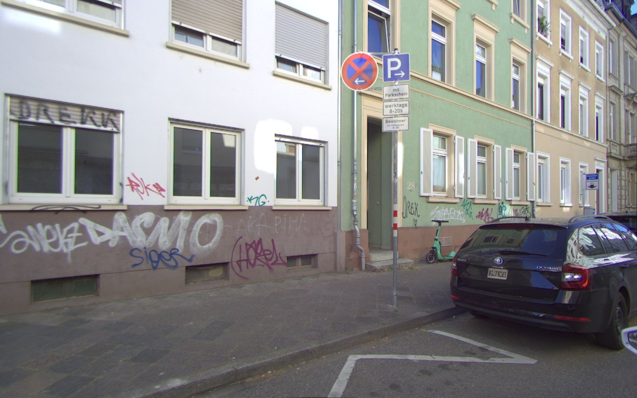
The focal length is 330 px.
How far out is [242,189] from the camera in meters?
6.24

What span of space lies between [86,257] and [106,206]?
0.77 m

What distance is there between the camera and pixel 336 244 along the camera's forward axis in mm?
7437

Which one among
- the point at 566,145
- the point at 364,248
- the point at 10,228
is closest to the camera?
the point at 10,228

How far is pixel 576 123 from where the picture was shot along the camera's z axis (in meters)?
16.8

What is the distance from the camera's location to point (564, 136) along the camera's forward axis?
1564 cm

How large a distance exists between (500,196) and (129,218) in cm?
1187

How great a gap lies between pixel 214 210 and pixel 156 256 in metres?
1.20

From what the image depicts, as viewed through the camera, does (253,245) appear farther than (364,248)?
No

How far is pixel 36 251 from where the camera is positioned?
4459 millimetres

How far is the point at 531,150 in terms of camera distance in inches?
527

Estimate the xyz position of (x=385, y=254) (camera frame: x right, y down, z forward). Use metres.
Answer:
(1.64, 1.30, 8.33)

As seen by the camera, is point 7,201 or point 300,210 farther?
point 300,210

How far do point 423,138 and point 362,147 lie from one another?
2.42m

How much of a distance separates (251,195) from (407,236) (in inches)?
182

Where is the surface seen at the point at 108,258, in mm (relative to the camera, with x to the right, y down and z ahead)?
(-3206, 821, 4925)

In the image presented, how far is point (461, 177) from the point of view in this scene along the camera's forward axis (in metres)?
10.5

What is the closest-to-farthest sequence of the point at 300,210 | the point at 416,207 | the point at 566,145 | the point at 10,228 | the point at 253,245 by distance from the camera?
1. the point at 10,228
2. the point at 253,245
3. the point at 300,210
4. the point at 416,207
5. the point at 566,145

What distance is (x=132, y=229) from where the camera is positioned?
515 cm

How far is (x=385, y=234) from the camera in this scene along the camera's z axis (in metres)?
9.05

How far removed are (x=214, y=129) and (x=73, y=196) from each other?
7.95 feet

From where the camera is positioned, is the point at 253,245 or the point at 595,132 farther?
the point at 595,132

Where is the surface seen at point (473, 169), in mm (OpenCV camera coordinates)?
(5084, -1029, 10877)
